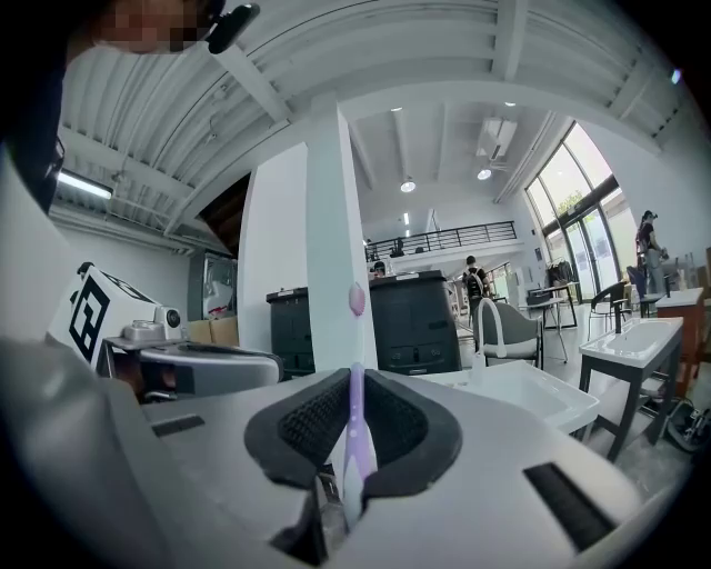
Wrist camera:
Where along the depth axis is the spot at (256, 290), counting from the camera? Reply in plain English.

The estimated depth of the spot at (256, 290) from the camera is 1232 millimeters.

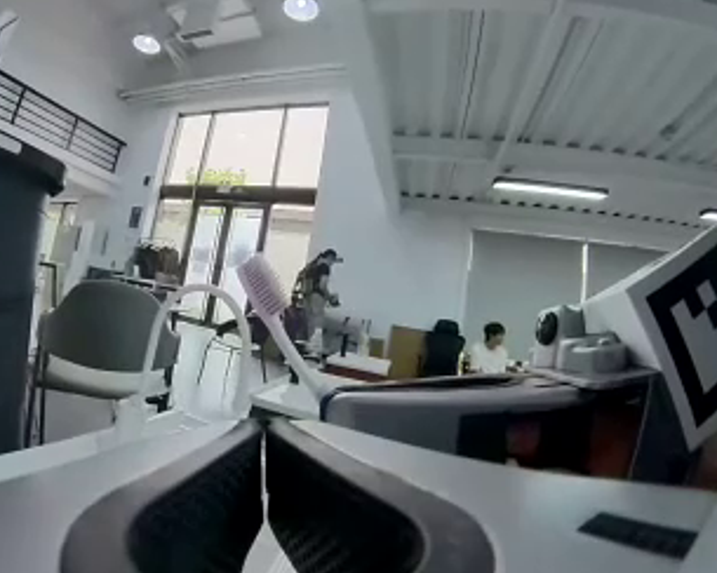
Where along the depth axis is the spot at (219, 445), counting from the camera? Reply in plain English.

The estimated depth of the spot at (219, 445) from the camera is 87 millimeters.

